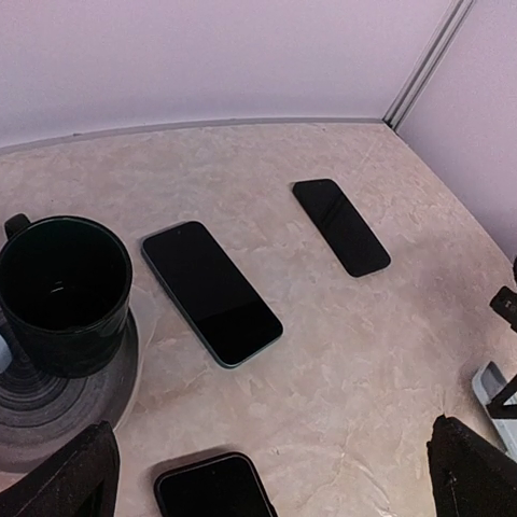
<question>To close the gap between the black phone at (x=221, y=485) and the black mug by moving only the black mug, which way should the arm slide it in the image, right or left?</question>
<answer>right</answer>
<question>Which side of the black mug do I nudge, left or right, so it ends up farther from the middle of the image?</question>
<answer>right</answer>
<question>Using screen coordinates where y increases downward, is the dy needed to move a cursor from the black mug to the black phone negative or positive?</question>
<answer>positive</answer>
